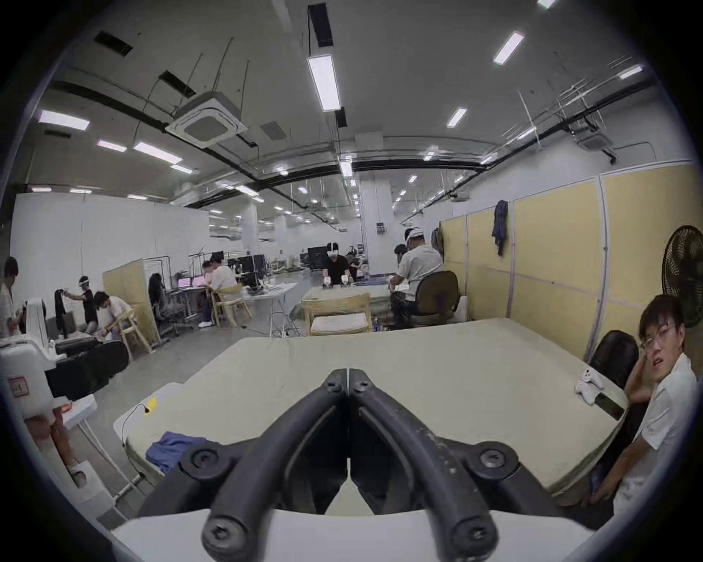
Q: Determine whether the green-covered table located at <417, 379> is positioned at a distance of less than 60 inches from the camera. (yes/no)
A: Yes.
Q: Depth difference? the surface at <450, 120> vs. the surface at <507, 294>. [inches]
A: ~130.2 inches.
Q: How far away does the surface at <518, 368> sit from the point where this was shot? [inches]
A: ~26.5 inches.
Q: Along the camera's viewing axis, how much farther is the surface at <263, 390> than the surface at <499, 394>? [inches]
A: ~8.7 inches.
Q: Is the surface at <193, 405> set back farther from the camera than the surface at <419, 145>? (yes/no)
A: No.
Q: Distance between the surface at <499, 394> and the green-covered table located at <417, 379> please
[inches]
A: ~13.6 inches.
